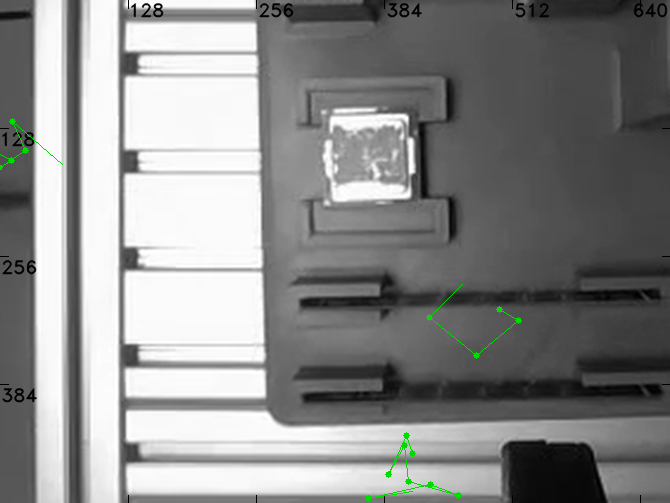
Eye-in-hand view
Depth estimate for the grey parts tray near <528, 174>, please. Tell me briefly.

Approximately 36.0 centimetres.

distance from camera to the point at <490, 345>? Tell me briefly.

36.9 centimetres or so.

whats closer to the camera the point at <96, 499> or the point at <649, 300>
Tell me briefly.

Looks like the point at <649, 300>.

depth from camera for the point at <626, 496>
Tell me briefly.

It's about 37.2 centimetres away.

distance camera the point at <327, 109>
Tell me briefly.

36.0 centimetres from the camera.

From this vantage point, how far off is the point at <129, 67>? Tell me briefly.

38.9 centimetres.

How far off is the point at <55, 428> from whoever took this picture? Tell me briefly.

I'd estimate 40.5 centimetres.

